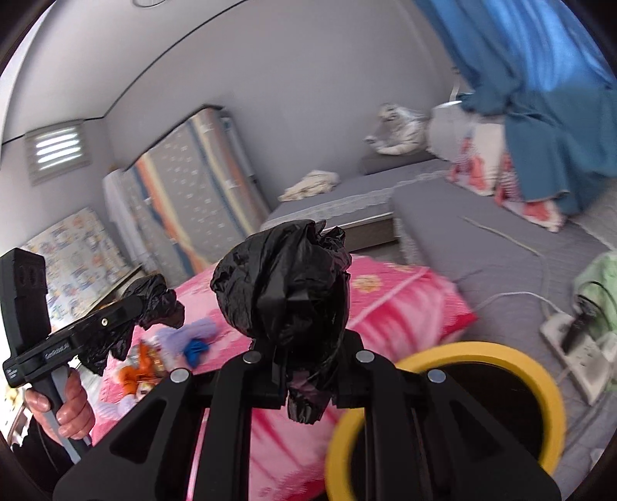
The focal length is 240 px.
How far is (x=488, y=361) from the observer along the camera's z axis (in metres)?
0.214

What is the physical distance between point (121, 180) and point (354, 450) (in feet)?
11.178

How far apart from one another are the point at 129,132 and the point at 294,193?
277.8 centimetres

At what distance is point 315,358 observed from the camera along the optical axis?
0.081 metres

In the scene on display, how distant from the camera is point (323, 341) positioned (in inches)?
3.19

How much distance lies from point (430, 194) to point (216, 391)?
123.9 centimetres

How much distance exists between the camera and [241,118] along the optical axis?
2.195 metres

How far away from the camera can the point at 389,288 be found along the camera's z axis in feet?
1.245

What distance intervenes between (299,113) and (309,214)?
125.1cm

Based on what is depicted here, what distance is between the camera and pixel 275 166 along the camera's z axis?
7.841 ft

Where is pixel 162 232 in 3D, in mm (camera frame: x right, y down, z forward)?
(-1698, -205, 2381)

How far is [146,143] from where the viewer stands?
2.434m

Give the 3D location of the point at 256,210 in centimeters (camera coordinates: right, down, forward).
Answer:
(-48.9, -37.8, 216.6)

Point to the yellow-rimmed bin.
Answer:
[540,370]

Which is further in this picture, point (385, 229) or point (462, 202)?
point (385, 229)

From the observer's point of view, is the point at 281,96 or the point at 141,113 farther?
the point at 141,113

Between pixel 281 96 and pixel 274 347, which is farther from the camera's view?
pixel 281 96

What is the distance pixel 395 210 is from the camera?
1.264 meters
